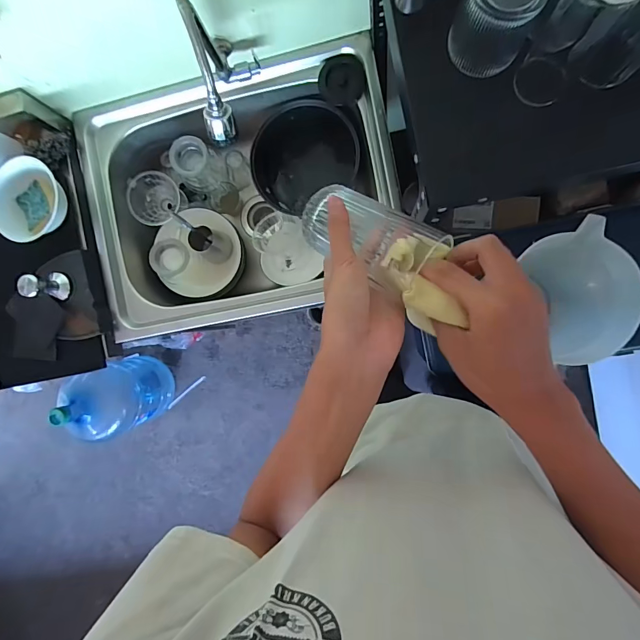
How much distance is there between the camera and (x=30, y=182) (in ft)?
2.469

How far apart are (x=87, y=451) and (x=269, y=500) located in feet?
5.720

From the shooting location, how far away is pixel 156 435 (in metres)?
1.675

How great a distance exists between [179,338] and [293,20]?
1.145m

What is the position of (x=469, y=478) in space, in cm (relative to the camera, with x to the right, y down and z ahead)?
(13.2, 14.0, 33.5)

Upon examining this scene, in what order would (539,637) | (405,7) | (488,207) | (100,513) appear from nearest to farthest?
1. (539,637)
2. (405,7)
3. (488,207)
4. (100,513)

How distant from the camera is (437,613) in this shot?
212mm

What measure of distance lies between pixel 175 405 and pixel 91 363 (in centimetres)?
93.4

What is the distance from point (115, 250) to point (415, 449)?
741 millimetres

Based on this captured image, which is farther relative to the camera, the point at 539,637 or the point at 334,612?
the point at 334,612

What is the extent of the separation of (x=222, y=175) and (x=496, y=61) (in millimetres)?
608

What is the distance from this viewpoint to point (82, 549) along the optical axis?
1.875 m

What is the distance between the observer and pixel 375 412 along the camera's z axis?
20.51 inches

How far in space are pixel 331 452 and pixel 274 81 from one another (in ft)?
2.280

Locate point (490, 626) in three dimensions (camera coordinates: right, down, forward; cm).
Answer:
(9.0, 16.2, 20.0)

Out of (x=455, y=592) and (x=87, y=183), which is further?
(x=87, y=183)

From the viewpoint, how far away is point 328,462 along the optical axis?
35.0 cm

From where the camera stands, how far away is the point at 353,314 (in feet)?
0.990

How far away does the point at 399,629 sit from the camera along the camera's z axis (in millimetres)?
204

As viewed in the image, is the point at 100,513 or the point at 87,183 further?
the point at 100,513

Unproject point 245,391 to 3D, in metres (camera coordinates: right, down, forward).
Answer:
(-0.324, 0.311, 1.650)

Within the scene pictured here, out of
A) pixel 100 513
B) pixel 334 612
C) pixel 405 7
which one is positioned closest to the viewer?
pixel 334 612

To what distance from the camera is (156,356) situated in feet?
5.664
